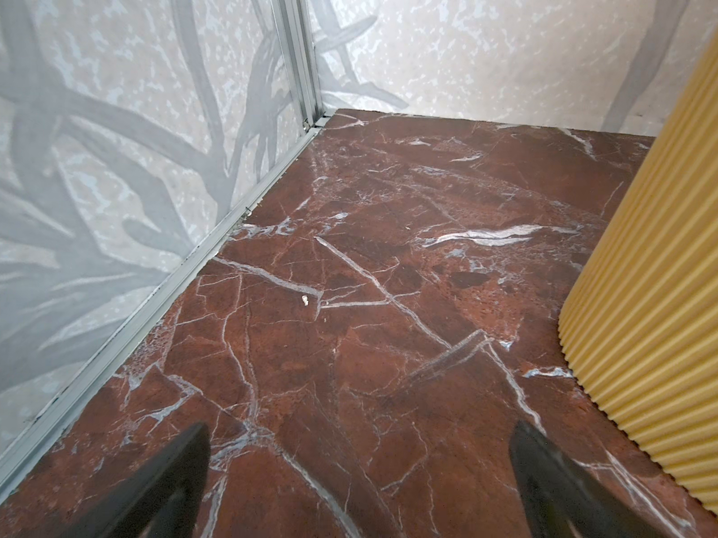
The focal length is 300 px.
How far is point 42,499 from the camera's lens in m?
0.16

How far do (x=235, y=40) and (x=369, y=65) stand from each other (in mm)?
167

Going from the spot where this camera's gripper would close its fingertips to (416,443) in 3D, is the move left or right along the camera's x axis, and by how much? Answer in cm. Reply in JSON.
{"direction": "right", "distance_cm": 3.1}

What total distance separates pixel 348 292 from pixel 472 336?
9.0 cm

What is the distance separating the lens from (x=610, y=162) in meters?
0.30

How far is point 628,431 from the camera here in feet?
0.50

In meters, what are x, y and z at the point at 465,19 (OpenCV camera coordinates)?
(0.118, -0.258, 0.333)

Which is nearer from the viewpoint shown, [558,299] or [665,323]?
[665,323]

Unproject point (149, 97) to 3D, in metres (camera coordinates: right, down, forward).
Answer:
(-0.184, -0.140, 0.264)

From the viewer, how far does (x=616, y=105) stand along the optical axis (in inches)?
13.07

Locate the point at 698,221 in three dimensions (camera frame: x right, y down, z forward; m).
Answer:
(0.109, -0.014, 0.096)

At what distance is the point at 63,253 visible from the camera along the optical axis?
0.23 metres

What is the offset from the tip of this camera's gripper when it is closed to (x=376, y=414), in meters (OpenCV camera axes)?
(0.011, 0.026, 0.076)

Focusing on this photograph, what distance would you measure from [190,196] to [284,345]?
0.703 ft

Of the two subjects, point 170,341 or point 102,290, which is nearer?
point 170,341

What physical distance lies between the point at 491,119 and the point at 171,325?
415 mm

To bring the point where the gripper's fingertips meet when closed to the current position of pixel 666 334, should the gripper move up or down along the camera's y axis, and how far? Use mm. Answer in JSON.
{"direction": "up", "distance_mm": 27}

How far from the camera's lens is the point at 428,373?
0.18m

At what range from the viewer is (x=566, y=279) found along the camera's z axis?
0.706 feet

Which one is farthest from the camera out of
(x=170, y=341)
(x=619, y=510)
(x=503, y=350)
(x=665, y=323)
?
(x=170, y=341)

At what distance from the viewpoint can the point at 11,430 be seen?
8.78 inches

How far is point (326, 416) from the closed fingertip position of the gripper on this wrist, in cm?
8.5

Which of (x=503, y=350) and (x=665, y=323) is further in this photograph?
(x=503, y=350)

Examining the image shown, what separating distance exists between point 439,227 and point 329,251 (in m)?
0.10

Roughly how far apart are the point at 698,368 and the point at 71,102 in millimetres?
378

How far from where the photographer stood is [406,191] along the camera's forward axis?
0.29 meters

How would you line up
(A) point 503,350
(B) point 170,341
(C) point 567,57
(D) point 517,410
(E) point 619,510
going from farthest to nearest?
(C) point 567,57
(B) point 170,341
(A) point 503,350
(D) point 517,410
(E) point 619,510
